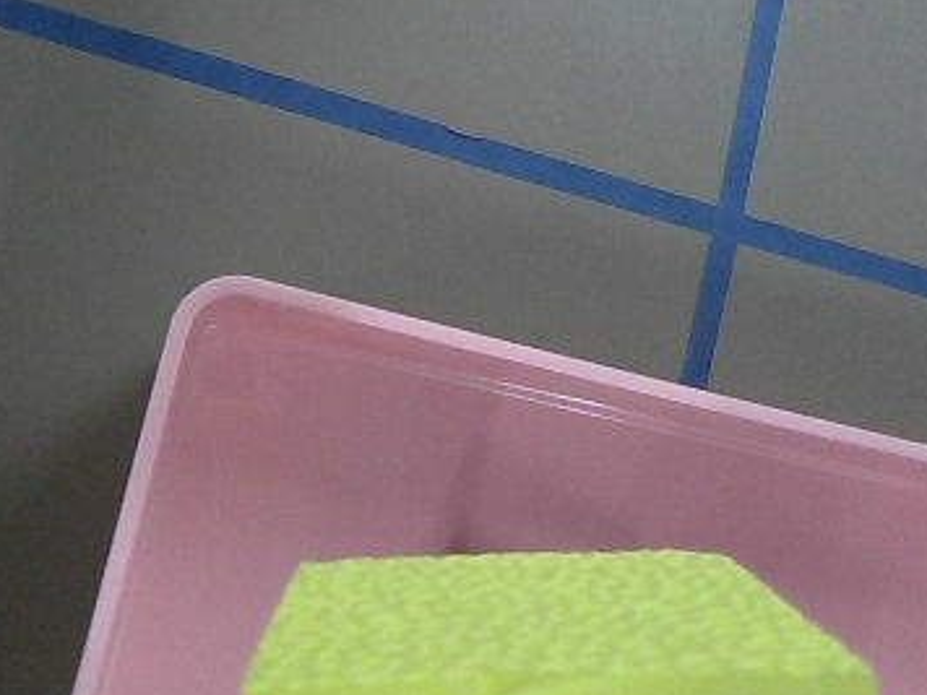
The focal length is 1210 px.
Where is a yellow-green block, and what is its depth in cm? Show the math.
Location: (511, 680)
Opposite edges: (246, 681), (873, 681)
Apparent size = 873 - 246 = 627 px
True size: about 5.8 cm
Depth = focal length * true size / apparent size = 1210 * 5.8 / 627 = 11.2 cm
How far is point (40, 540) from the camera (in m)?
0.349
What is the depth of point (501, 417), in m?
0.379
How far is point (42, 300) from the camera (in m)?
0.356
